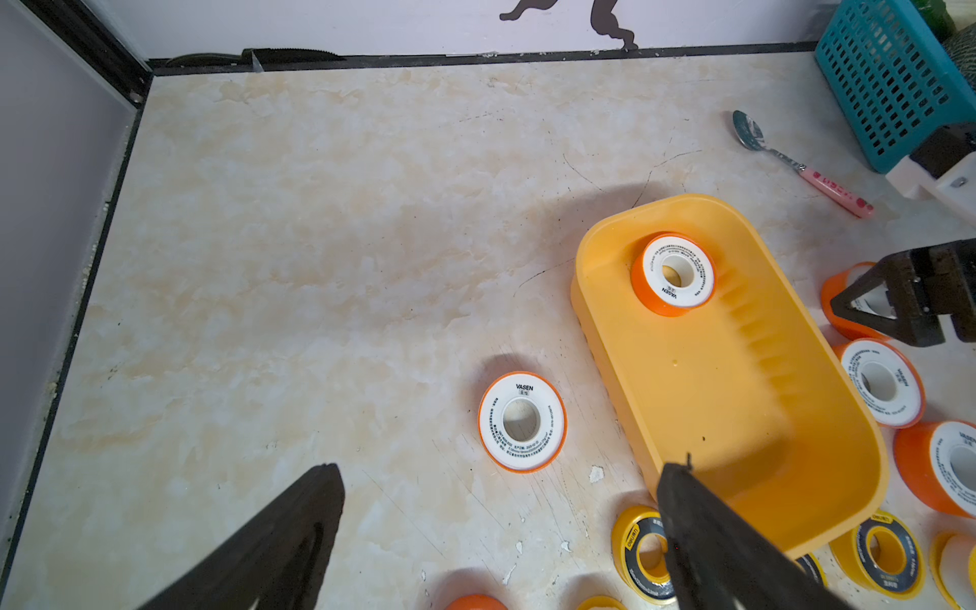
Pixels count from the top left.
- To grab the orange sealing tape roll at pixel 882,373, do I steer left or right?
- Right
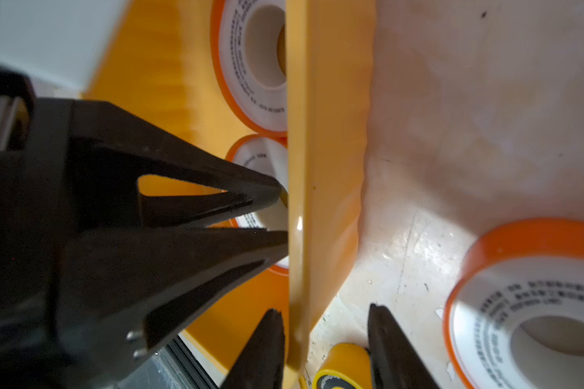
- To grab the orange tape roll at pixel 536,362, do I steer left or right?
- Right
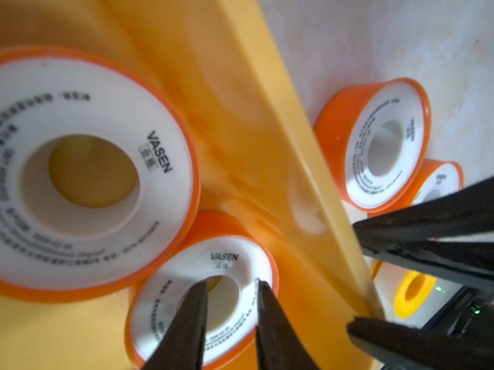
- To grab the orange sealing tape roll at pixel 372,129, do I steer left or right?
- Right
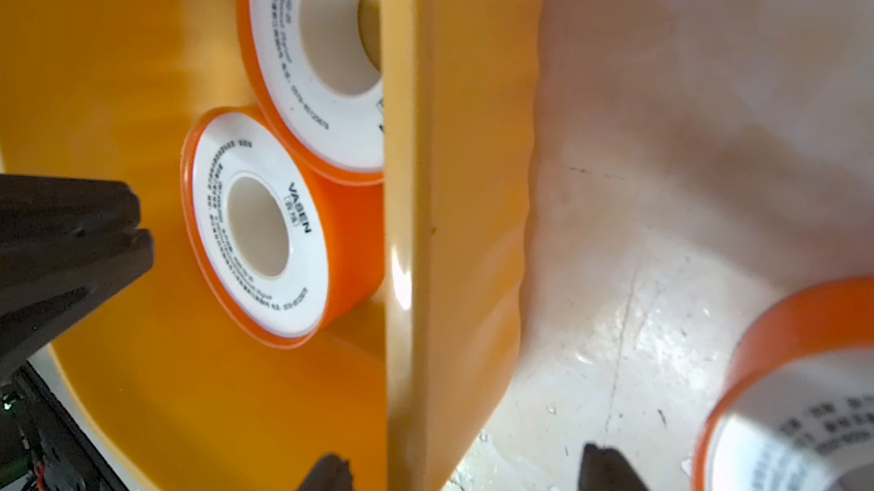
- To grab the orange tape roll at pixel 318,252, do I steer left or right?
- Left
